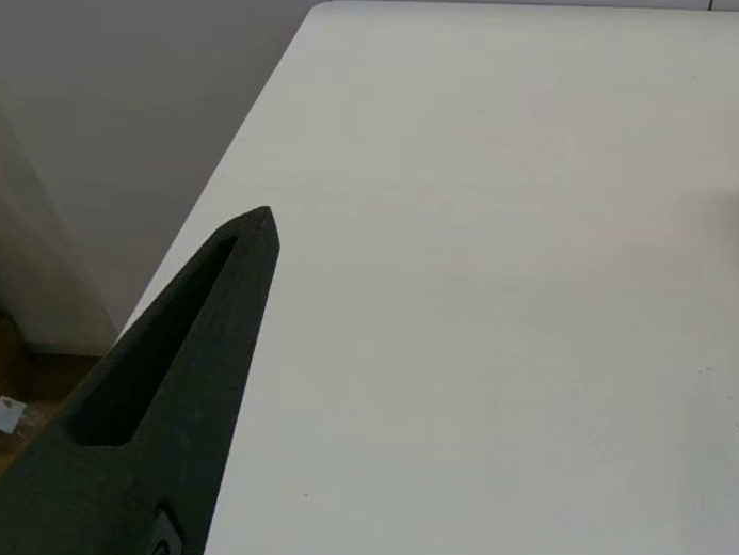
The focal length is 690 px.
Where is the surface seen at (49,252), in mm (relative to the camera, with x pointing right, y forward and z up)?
(-452, 1092, 38)

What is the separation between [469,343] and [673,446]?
0.385 ft

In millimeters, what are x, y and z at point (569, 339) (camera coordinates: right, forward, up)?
(110, 365, -34)

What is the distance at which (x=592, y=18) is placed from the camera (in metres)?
0.674

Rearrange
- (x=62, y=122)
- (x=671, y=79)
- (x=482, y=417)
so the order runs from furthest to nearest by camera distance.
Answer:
(x=62, y=122) → (x=671, y=79) → (x=482, y=417)

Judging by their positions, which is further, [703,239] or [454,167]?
[454,167]

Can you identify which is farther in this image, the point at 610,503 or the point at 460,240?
the point at 460,240

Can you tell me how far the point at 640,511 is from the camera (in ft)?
0.949

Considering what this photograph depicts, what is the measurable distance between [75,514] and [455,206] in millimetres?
403

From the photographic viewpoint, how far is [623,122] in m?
0.523

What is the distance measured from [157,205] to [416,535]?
783 mm

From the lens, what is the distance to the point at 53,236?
3.504 feet

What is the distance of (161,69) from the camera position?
84.0cm

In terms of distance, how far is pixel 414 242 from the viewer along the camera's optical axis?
436 mm

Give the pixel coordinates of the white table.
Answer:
[495, 237]

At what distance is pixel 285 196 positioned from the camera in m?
0.481

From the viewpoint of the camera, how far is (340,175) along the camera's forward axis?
0.496m

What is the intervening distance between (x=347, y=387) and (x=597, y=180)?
24.0 cm
